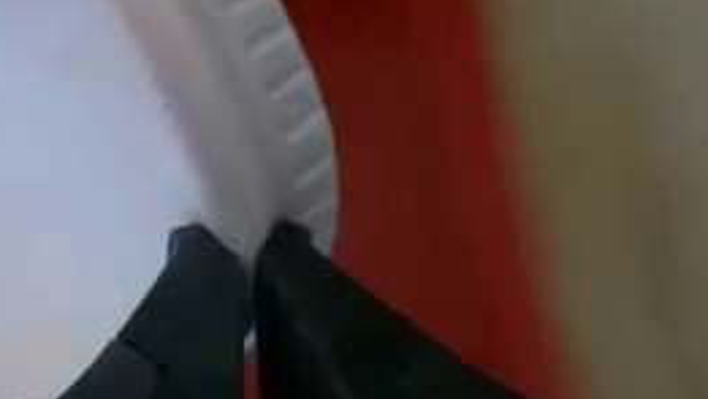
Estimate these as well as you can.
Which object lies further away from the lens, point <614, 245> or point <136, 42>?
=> point <614, 245>
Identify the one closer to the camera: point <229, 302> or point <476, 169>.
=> point <229, 302>
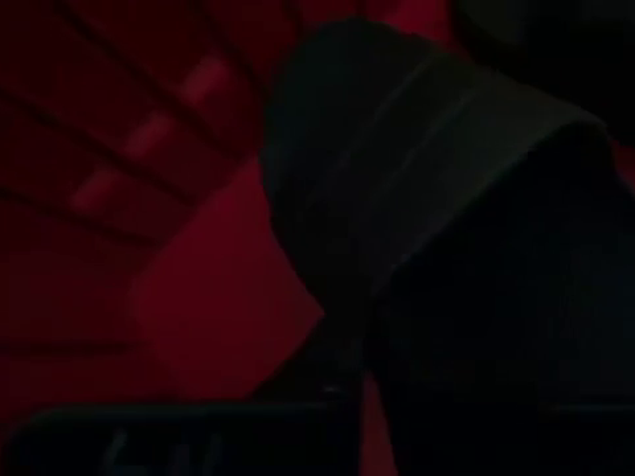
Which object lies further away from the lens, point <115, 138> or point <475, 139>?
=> point <115, 138>
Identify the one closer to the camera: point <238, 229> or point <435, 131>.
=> point <435, 131>
